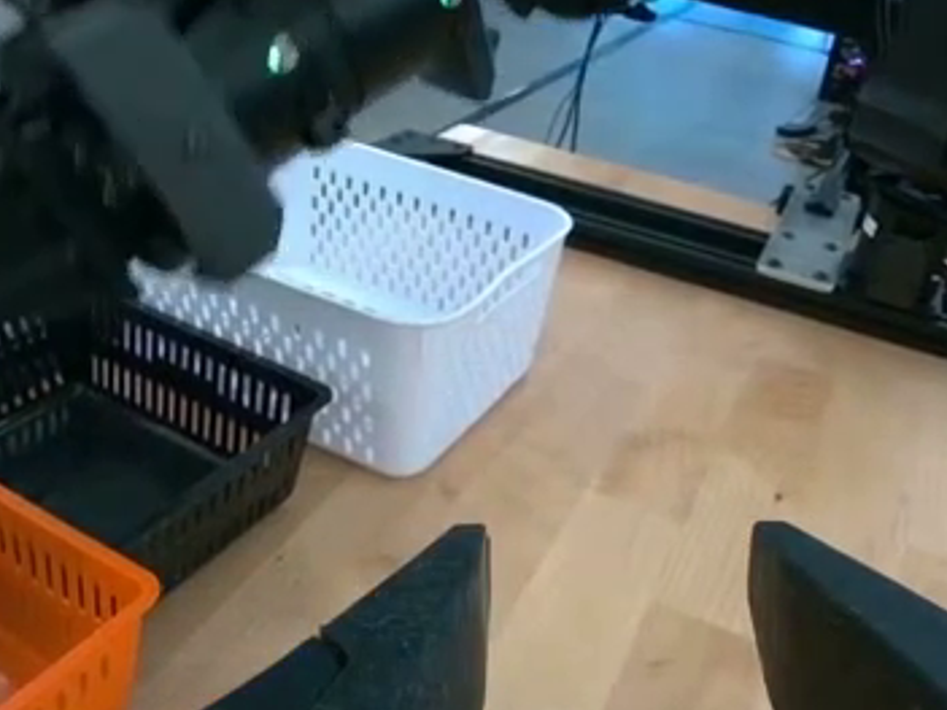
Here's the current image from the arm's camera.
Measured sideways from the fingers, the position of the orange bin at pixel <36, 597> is 16.8 centimetres to the left.
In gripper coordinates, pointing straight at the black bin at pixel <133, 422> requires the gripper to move down.
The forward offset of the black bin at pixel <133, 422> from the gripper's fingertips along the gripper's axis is 26.8 centimetres.
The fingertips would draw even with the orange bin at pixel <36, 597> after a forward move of 14.0 centimetres.
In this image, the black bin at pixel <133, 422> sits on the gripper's left.
